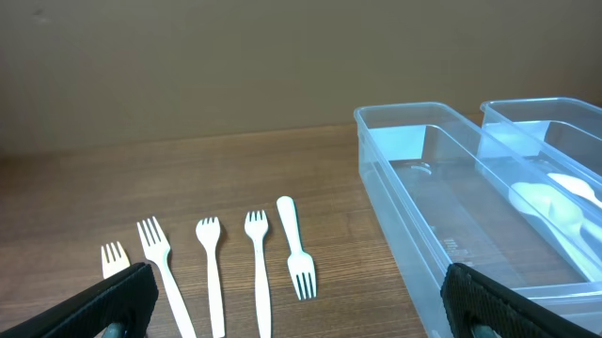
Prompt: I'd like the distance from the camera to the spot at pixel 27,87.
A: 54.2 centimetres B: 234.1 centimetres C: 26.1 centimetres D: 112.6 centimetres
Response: A

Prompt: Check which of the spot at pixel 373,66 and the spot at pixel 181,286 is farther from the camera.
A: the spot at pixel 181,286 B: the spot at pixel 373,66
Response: B

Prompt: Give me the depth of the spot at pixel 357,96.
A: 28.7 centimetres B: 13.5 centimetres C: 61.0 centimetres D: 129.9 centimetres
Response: C

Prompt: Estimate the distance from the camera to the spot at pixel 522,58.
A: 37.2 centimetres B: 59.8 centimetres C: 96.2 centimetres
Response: B

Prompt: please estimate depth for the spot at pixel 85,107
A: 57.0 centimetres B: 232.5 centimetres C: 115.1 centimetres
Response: A

